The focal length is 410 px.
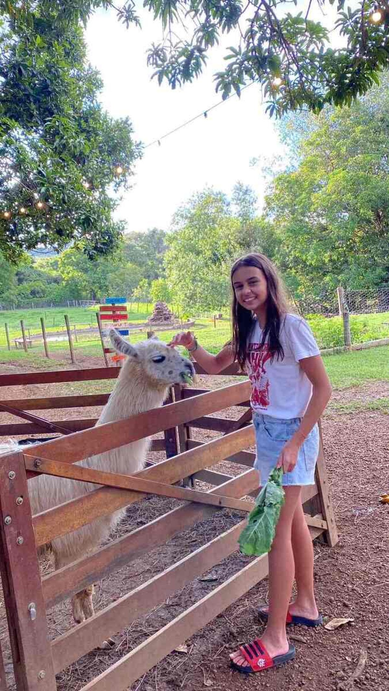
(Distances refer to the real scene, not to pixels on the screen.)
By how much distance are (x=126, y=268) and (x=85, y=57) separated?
33.9ft

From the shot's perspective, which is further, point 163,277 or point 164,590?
point 163,277

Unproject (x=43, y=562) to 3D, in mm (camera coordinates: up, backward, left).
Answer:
(-1790, -3348, 1242)

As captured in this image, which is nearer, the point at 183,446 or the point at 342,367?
the point at 183,446

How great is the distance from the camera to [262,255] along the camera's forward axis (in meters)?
2.08

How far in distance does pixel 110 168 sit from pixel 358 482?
317 inches

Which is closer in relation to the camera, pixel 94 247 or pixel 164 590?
pixel 164 590

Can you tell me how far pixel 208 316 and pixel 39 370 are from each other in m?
8.97

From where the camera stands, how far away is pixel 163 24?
395 cm

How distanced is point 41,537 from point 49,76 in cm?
762

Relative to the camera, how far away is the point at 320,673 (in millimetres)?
2039

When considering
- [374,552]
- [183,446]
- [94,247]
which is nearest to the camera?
[374,552]

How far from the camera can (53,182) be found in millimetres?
6141

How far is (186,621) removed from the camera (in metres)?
2.05

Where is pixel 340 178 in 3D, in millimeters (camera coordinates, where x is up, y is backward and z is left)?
(7430, -18141, -6527)

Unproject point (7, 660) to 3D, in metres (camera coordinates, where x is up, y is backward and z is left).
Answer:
(-1.80, -2.32, 1.07)

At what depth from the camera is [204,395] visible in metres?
2.32

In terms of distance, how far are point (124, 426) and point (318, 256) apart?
1942 centimetres

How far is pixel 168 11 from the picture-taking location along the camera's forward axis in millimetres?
3789

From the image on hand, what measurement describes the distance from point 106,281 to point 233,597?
52.8 ft

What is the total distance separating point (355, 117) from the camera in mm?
19391

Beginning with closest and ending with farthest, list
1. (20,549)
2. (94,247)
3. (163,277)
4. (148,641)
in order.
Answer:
(20,549) → (148,641) → (94,247) → (163,277)

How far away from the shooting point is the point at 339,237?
19.2 meters
